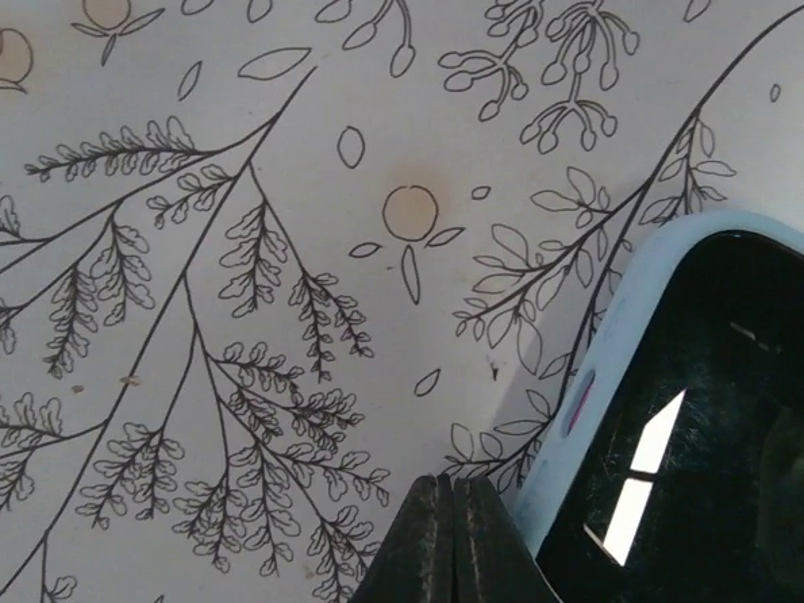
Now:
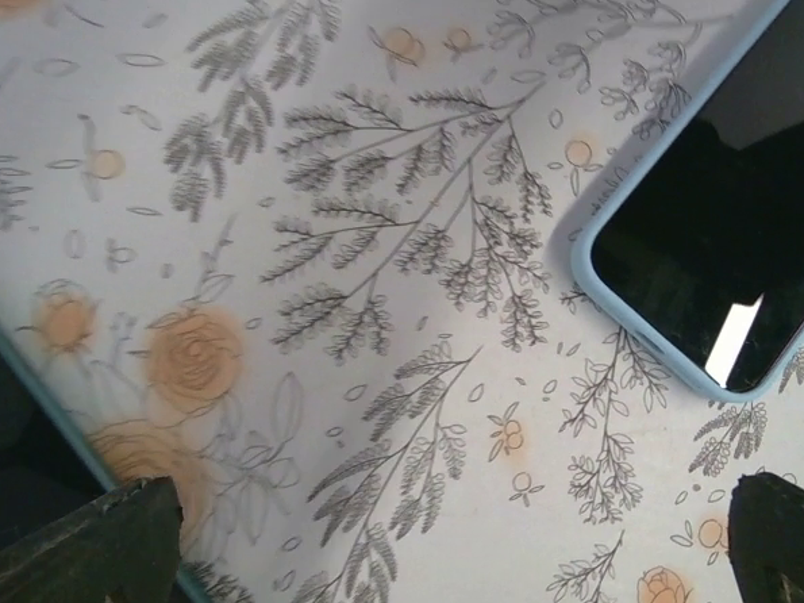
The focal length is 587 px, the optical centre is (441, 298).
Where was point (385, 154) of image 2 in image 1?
[6, 302]
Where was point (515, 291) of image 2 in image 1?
[324, 514]
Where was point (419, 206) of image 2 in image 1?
[100, 392]
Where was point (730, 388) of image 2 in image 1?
out of view
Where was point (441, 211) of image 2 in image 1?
[146, 393]
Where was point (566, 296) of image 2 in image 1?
hidden
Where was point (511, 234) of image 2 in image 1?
[297, 409]
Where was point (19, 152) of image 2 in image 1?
out of view
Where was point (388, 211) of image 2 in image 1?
[40, 416]
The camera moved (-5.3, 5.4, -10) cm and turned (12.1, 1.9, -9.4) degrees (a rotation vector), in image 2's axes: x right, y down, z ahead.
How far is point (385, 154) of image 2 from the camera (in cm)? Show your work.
In image 1: (6, 302)
Lens distortion: small
With the camera's turn undone = (6, 302) rotated by (-12.1, -1.9, 9.4) degrees = (-35, 353)
Shift in x = -35 - 385 = -420 px
Pixels from centre = -35 - 441 = -476 px
Depth = (focal length * move right - pixels from centre * move ahead) / shift = (587 * (-5.3) - (-476) * (-10)) / (-420) = (-3111.1 - 4760) / (-420) = -7871.1 / (-420) = 18.7 cm
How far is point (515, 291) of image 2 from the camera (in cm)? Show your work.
In image 1: (324, 514)
Lens distortion: small
With the camera's turn undone = (324, 514) rotated by (-12.1, -1.9, 9.4) degrees = (241, 644)
Shift in y = 644 - 291 = 353 px
Pixels from centre = 644 - 298 = 346 px
Depth = (focal length * move down - pixels from centre * move ahead) / shift = (587 * 5.4 - 346 * (-10)) / 353 = (3169.8 - (-3460)) / 353 = 6629.8 / 353 = 18.8 cm
